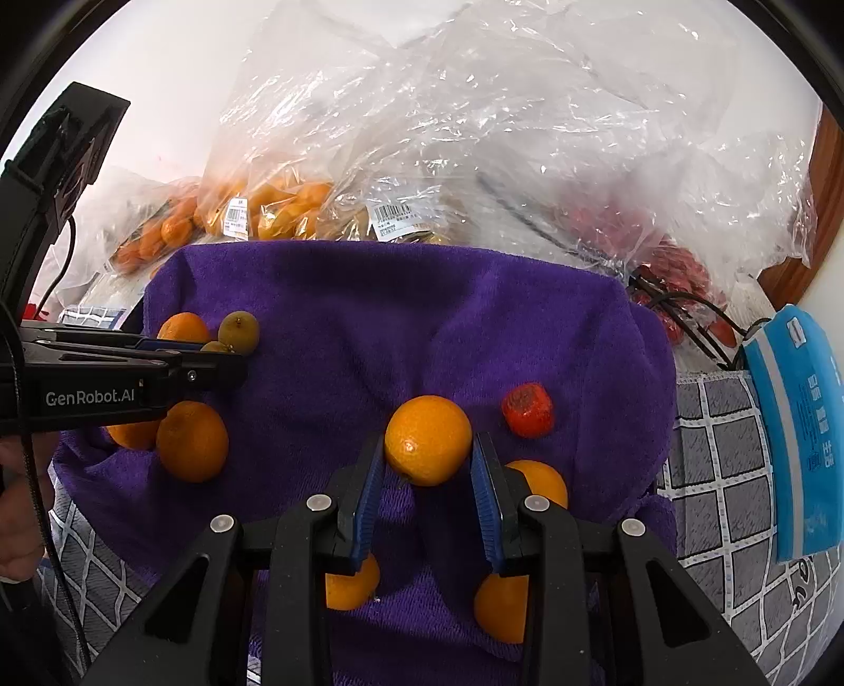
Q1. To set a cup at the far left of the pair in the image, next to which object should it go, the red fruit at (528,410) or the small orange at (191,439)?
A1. the small orange

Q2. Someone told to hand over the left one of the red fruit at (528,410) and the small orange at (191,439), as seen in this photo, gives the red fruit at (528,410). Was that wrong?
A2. yes

